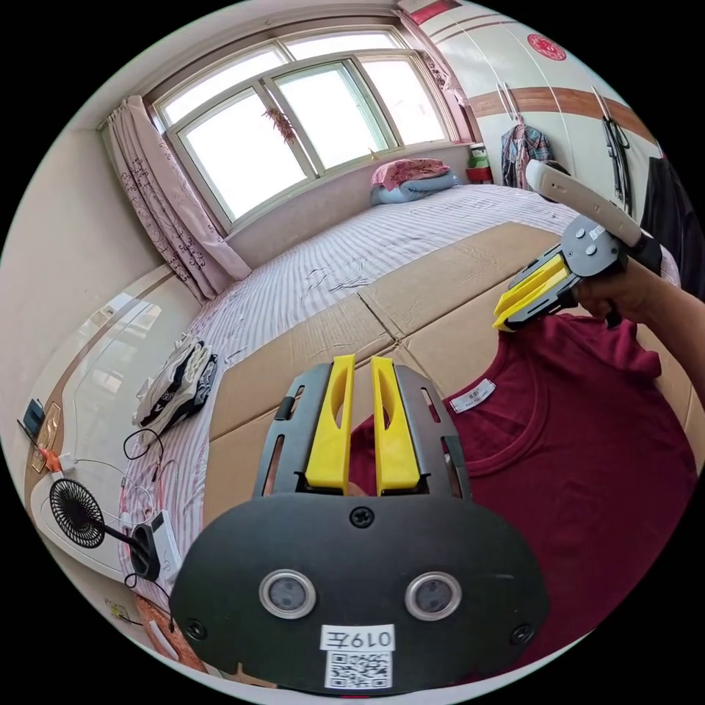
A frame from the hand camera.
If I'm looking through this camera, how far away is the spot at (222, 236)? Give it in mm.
1524 mm
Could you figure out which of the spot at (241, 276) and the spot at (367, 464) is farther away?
the spot at (241, 276)
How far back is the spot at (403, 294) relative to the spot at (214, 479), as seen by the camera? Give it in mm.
144 mm
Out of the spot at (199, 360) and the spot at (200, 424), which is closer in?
the spot at (200, 424)
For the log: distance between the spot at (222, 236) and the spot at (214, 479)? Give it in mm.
2091 mm
